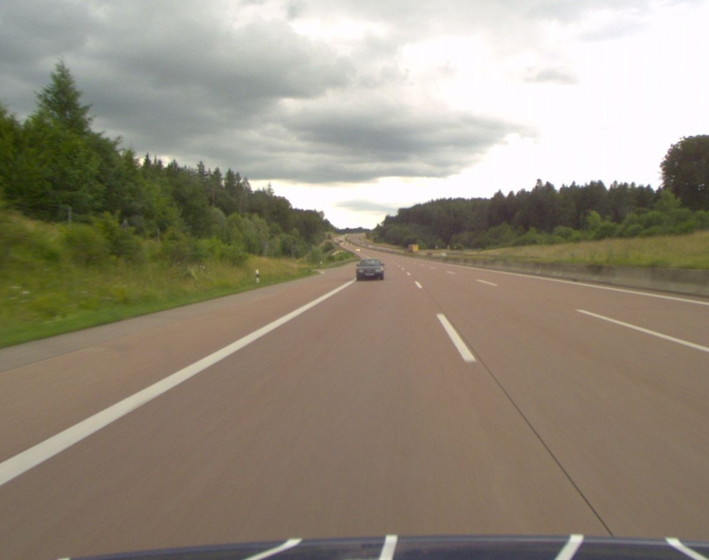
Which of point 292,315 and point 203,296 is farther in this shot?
point 203,296

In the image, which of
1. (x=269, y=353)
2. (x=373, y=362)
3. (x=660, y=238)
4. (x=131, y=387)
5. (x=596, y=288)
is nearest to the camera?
(x=131, y=387)

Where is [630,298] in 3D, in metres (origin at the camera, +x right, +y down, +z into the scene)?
(8.97, 0.60, 17.04)

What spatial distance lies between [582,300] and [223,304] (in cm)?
1255

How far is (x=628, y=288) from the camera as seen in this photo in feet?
69.2

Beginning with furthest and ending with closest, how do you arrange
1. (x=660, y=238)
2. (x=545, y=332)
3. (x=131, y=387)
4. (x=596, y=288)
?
(x=660, y=238) → (x=596, y=288) → (x=545, y=332) → (x=131, y=387)

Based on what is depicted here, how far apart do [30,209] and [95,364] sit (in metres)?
29.8

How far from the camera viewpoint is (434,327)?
12.2 m

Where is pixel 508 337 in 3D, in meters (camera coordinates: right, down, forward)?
(3.04, 1.10, 10.43)

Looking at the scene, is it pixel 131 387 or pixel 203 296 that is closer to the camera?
pixel 131 387

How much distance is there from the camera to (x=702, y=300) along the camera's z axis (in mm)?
15832

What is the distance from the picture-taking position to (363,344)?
33.7ft

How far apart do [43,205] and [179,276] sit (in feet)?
38.8

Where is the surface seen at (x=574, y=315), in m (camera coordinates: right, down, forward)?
(5.50, 0.88, 13.23)

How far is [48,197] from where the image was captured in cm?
3458

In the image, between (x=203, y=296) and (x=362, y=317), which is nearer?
(x=362, y=317)

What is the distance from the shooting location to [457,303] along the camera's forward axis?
17.5 m

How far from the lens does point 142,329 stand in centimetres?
1389

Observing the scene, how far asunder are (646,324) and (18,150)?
35.4 metres

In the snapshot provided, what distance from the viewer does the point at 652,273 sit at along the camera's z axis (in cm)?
1949

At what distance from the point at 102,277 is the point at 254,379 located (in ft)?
59.6

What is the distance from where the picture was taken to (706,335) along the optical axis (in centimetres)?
968

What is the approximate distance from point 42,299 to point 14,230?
9.76 feet
